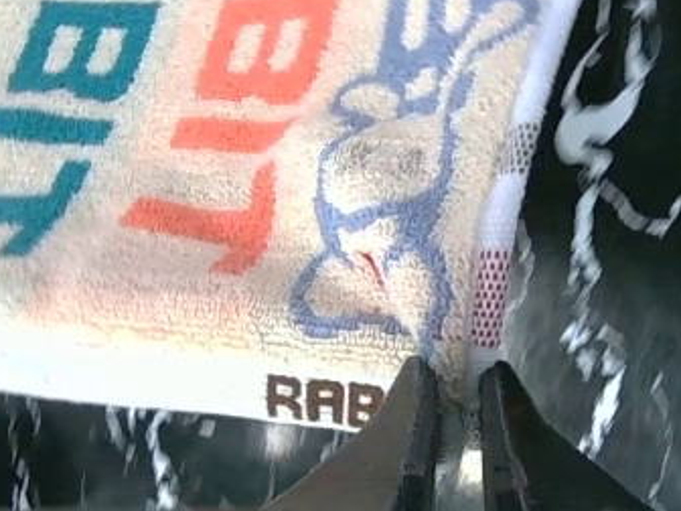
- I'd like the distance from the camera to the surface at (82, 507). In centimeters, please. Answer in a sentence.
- The distance from the camera to the surface at (82, 507) is 34.7 centimeters.
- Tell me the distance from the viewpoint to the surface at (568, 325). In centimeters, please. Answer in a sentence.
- The surface at (568, 325) appears at a camera distance of 22.5 centimeters.
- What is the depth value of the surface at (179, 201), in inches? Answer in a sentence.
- The surface at (179, 201) sits 7.9 inches from the camera.
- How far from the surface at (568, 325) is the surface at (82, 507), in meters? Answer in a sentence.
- Measured in 3D, the distance from the surface at (82, 507) to the surface at (568, 325) is 0.227 meters.
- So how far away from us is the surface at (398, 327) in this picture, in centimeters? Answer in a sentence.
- The range from the camera to the surface at (398, 327) is 15.2 centimeters.
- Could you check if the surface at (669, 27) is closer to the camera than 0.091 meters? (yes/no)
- no
